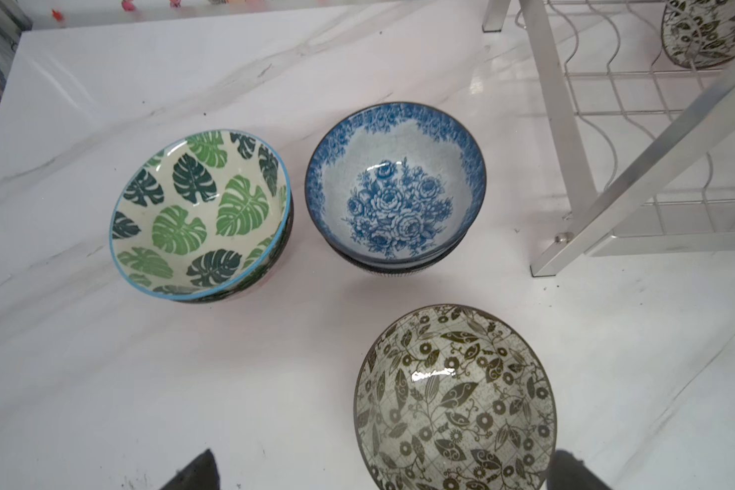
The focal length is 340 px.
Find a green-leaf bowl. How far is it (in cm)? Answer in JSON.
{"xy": [200, 213], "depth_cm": 26.3}
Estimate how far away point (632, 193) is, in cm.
17.3
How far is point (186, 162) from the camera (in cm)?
24.5
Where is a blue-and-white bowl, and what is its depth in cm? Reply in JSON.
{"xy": [395, 184], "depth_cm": 26.5}
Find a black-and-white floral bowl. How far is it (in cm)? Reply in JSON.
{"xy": [454, 419], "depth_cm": 22.8}
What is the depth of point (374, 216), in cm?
25.9
